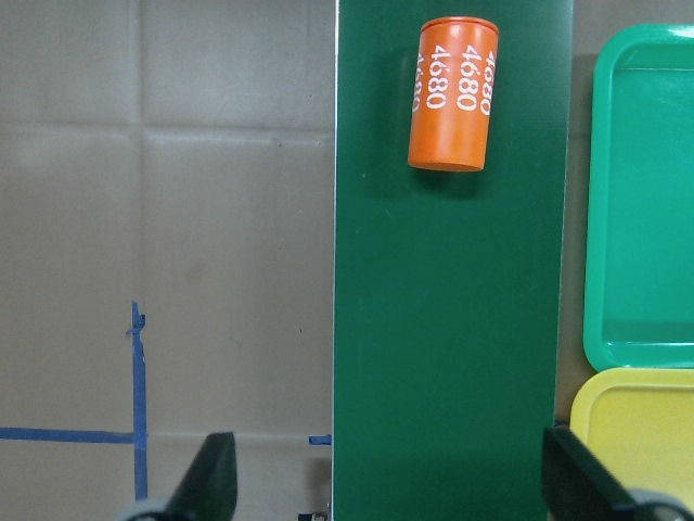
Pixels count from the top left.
To move the yellow tray at [632, 415] toward the frame edge it is already nearest, should the wrist yaw left or right? -> Left
Would turning the camera to the left make the cylinder at [457, 60] drift toward the edge of the frame? -> Yes
If this photo were cropped to just its right half, would most of the yellow tray at [632, 415] survive the crop? -> Yes
